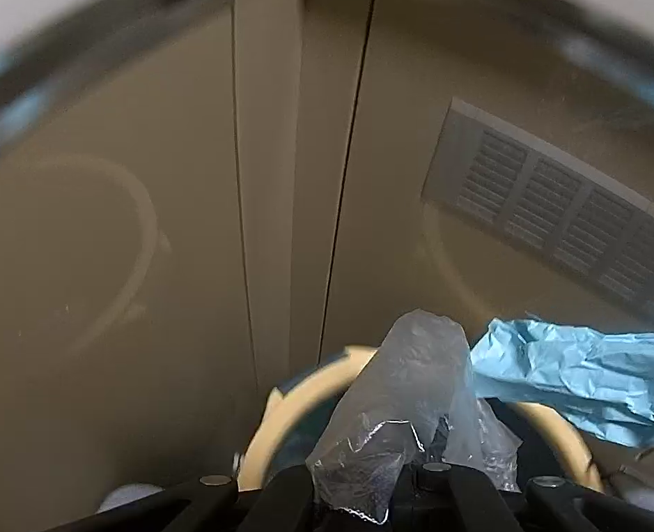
- the spot at x=424, y=42 camera distance: 28 cm
- the spot at x=108, y=406 camera distance: 32 cm
- the spot at x=198, y=348 camera distance: 40 cm
